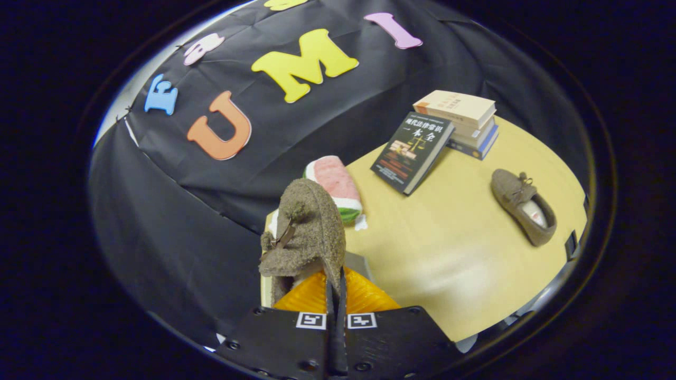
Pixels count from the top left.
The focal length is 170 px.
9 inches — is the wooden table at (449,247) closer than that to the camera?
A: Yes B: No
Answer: B
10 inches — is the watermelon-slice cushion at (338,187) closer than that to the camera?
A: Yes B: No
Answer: B
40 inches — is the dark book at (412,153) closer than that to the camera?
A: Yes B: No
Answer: A
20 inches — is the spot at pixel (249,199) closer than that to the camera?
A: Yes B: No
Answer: B
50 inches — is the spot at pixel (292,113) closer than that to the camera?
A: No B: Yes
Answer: B
